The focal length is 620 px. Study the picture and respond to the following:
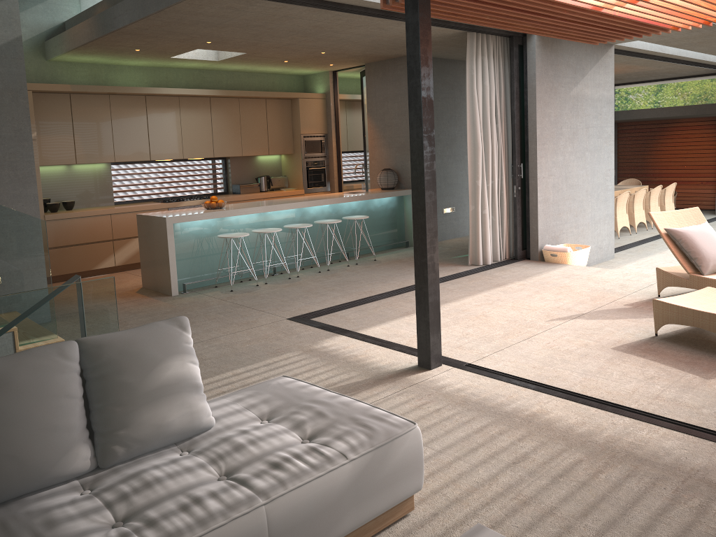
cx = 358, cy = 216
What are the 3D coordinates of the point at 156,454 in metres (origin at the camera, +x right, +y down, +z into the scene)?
(-0.80, 0.94, 2.45)

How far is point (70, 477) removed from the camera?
2262 millimetres

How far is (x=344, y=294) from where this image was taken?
264 inches

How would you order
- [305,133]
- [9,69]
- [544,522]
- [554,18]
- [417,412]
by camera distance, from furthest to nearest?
[305,133]
[554,18]
[9,69]
[417,412]
[544,522]

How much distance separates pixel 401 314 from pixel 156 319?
238cm

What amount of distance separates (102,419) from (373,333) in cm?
315

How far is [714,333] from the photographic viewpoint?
489cm

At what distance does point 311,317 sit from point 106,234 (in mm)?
4060

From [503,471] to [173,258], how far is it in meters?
4.96

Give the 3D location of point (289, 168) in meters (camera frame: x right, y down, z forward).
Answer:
(-1.21, -0.85, 10.98)

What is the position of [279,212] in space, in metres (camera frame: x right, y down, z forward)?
(-1.03, -0.06, 8.13)

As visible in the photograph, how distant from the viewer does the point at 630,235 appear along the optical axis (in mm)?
11691

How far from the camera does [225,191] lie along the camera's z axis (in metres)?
10.6

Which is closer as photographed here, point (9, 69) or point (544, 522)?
point (544, 522)

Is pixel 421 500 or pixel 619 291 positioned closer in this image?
pixel 421 500

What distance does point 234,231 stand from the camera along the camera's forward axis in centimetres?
769

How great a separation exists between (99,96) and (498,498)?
305 inches

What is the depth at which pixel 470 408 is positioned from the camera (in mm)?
3649

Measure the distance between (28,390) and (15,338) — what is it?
28.0 inches

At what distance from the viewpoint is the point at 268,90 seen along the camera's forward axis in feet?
35.7

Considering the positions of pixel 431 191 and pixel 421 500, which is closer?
pixel 421 500

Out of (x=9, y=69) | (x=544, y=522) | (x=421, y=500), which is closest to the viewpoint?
(x=544, y=522)

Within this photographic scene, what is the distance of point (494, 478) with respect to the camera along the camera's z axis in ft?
9.44
